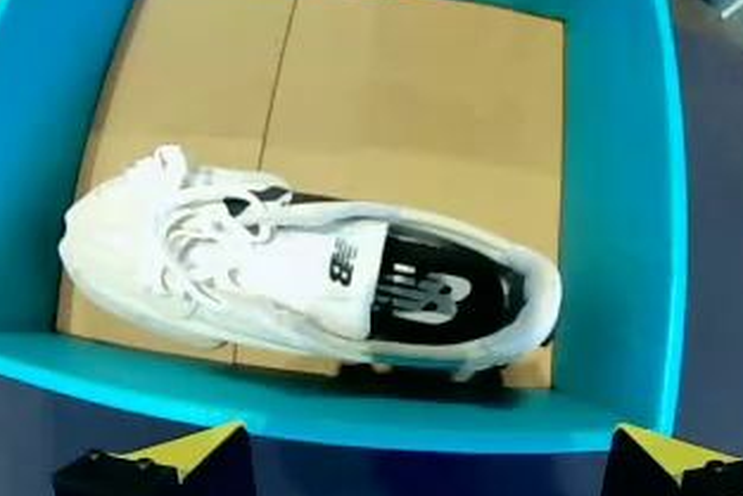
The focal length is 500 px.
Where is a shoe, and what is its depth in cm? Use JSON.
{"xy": [205, 255], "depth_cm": 22.4}
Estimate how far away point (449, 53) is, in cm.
34.8
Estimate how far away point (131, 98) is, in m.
0.31
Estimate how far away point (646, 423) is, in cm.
20.4
